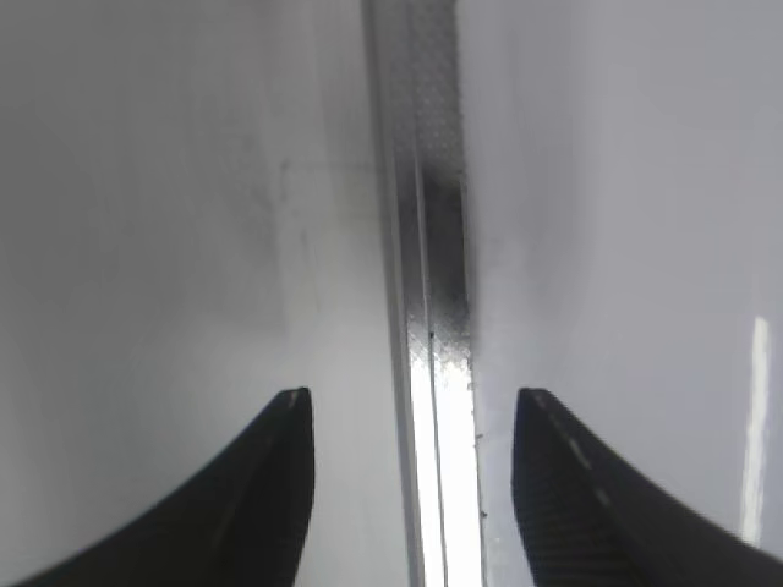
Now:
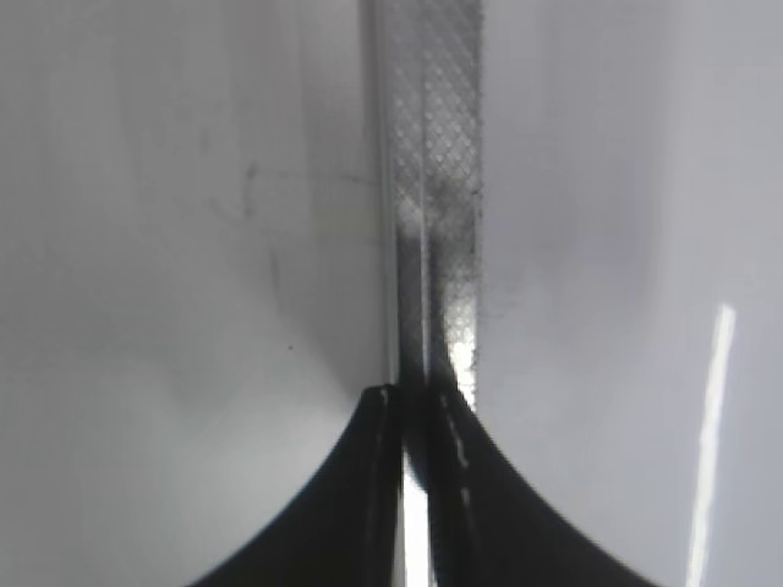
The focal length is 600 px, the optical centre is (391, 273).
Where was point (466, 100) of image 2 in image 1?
[448, 100]
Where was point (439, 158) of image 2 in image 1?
[429, 146]
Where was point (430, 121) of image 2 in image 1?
[420, 117]
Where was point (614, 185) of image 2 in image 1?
[575, 167]
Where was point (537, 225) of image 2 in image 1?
[514, 202]
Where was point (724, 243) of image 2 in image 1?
[671, 214]
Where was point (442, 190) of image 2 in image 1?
[433, 171]
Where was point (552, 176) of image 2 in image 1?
[524, 161]
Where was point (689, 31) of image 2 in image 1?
[628, 42]
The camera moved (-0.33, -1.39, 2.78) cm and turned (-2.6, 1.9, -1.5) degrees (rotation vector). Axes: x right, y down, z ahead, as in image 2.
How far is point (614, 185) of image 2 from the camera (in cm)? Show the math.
Match in image 1: (575, 167)
Lens distortion: small
With the camera's turn undone = (575, 167) rotated by (2.6, -1.9, 1.5) degrees = (558, 144)
Disparity in x = 558 - 614 = -56 px
Pixels from centre = 558 - 391 = 167 px
Depth = (focal length * move right - pixels from centre * move ahead) / disparity = (600 * (-0.33) - 167 * 2.78) / (-56) = (-198 - 464.26) / (-56) = -662.26 / (-56) = 11.8 cm
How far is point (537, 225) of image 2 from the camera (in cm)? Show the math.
Match in image 1: (514, 202)
Lens distortion: small
With the camera's turn undone = (514, 202) rotated by (2.6, -1.9, 1.5) degrees = (496, 178)
Disparity in y = 178 - 225 = -47 px
Pixels from centre = 178 - 273 = -95 px
Depth = (focal length * move down - pixels from centre * move ahead) / disparity = (600 * (-1.39) - (-95) * 2.78) / (-47) = (-834 - (-264.1)) / (-47) = -569.9 / (-47) = 12.1 cm
